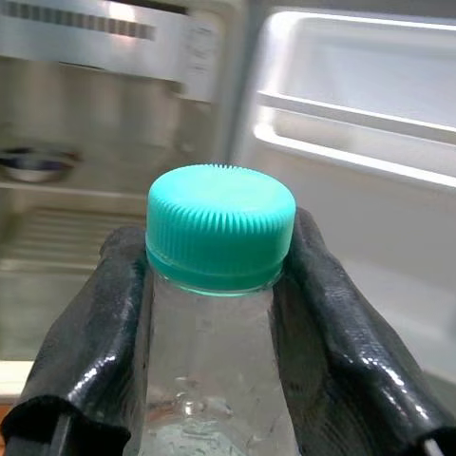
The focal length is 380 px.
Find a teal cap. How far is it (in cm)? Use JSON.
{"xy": [219, 220], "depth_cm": 6.6}
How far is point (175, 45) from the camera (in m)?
0.57
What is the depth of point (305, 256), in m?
0.07
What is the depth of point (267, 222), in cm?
6.8
